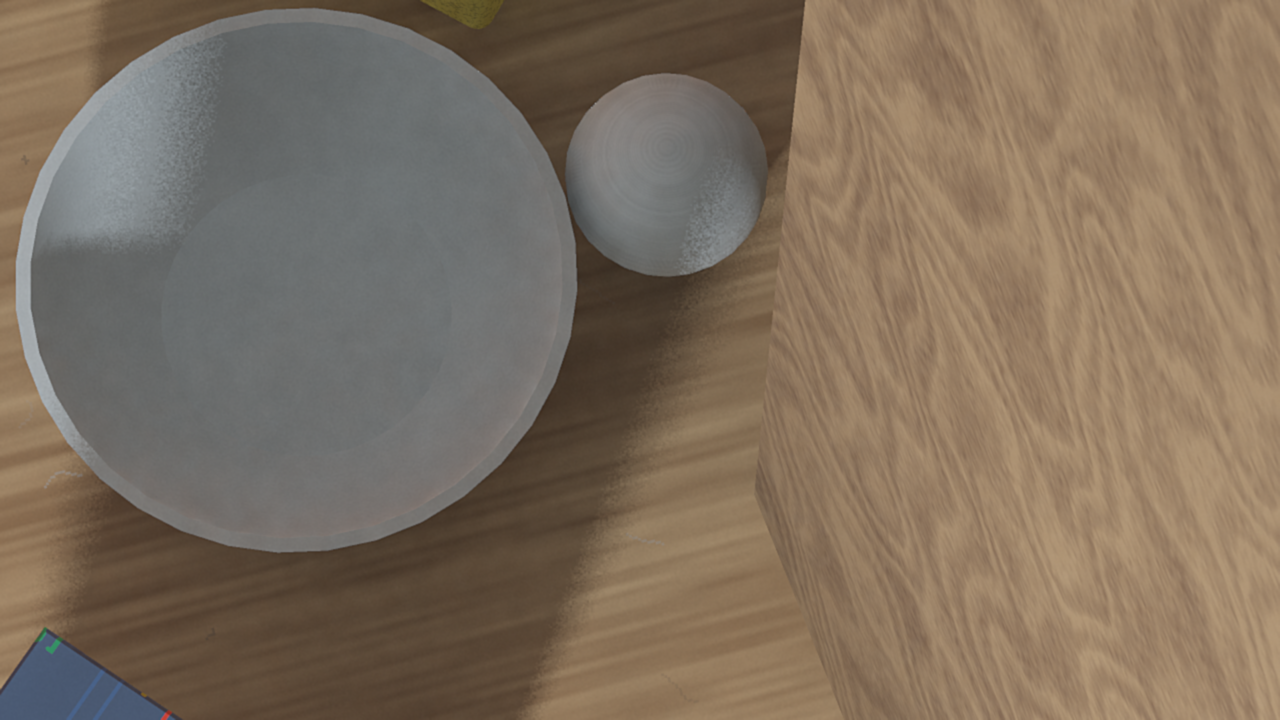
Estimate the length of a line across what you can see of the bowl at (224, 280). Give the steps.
Physical span ≈ 11.6 cm
Endpoints: (16, 280), (576, 280)
Span in pixels = 576 - 16 = 560 px
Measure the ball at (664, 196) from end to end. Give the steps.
Physical span ≈ 4.2 cm
Endpoints: (657, 275), (675, 74)
Span in pixels = sqrt((675 - 657)^2 + (275 - 74)^2) = 202 px
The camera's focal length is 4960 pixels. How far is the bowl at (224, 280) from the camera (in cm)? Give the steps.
Distance from the camera = focal length * physical span / span in pixels = 4960 * 11.6 / 560 = 102.7 cm
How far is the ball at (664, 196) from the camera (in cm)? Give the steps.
Distance from the camera = focal length * physical span / span in pixels = 4960 * 4.2 / 202 = 103.1 cm
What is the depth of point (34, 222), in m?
1.027
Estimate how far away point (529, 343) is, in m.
1.037
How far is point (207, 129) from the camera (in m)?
1.055
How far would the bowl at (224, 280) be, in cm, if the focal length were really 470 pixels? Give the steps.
Distance from the camera = focal length * physical span / span in pixels = 470 * 11.6 / 560 = 9.7 cm
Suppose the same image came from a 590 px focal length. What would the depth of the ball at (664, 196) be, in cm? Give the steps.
Distance from the camera = focal length * physical span / span in pixels = 590 * 4.2 / 202 = 12.3 cm
